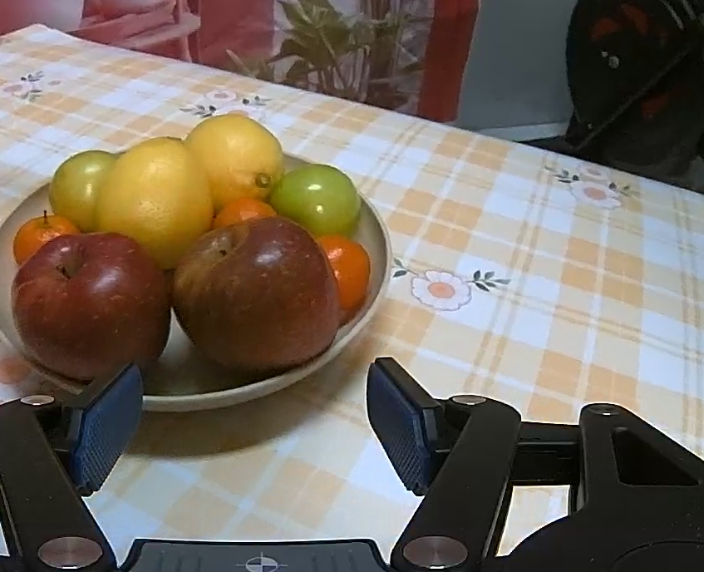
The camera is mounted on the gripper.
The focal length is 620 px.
The depth of the surface at (36,431) is 8.1 cm.
The depth of the beige plate seen at (379,264) is 28.9 cm.
The depth of the surface at (345,110) is 47.3 cm.
The depth of the checked cloth seen at (616,310) is 31.0 cm.
The depth of the surface at (364,43) is 91.6 cm.
The depth of the surface at (43,438) is 8.0 cm.
The z-distance from the camera to the surface at (241,4) is 78.1 cm.
